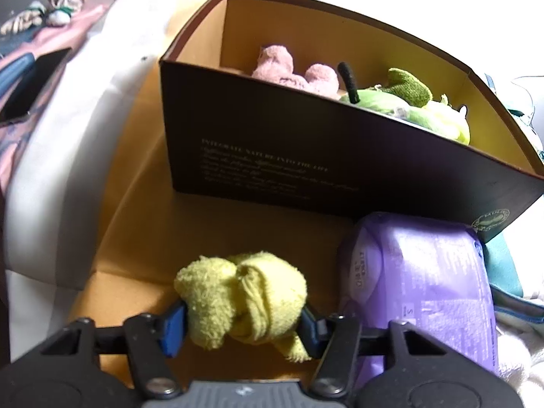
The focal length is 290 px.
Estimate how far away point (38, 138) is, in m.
0.203
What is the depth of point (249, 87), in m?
0.119
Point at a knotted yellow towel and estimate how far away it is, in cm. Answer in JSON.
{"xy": [251, 299], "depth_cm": 11.4}
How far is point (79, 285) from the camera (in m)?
0.214
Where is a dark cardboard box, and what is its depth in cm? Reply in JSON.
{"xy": [244, 138], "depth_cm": 15.0}
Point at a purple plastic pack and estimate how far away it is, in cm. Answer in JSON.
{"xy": [419, 271], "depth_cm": 13.3}
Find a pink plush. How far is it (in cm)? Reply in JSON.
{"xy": [274, 64], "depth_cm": 26.2}
